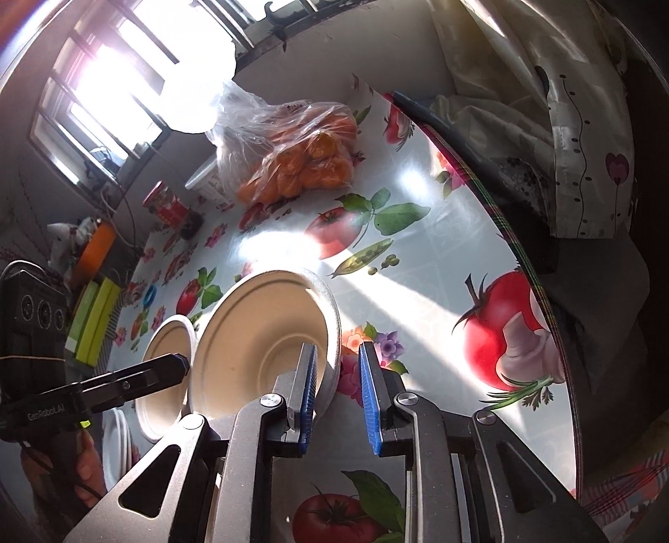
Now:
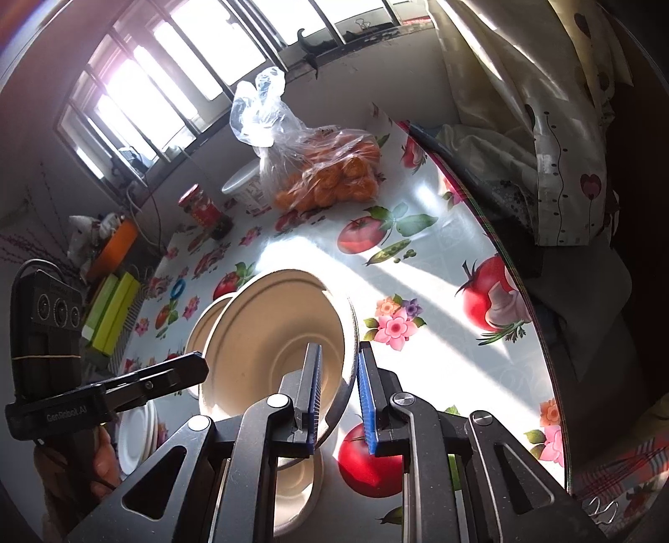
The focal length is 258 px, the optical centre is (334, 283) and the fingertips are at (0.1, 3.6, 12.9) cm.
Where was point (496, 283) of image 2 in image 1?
[515, 314]
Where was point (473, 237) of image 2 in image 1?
[480, 236]
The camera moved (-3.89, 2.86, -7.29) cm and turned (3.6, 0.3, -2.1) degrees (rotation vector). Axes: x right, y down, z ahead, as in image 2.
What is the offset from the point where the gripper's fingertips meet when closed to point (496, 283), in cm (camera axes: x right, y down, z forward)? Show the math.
In image 1: (515, 314)
Lens distortion: too large to triangulate
Depth by eye ≈ 18.9 cm
Right of the camera ≈ 13.9 cm
Down from the camera ≈ 0.0 cm
Offset = (right, down, depth) - fingertips = (13.9, 0.0, 18.9) - (0.1, 3.6, 12.9) = (13.8, -3.6, 6.0) cm
If I closed now, would that point be between the fingertips? no
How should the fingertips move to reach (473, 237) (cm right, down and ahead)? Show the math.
In image 1: (480, 236)
Lens distortion: too large to triangulate
Depth by eye ≈ 22.1 cm
Right of the camera ≈ 13.6 cm
Down from the camera ≈ -4.6 cm
Offset = (right, down, depth) - fingertips = (13.6, -4.6, 22.1) - (0.1, 3.6, 12.9) = (13.5, -8.2, 9.2) cm
If I closed now, would that point be between the fingertips? no
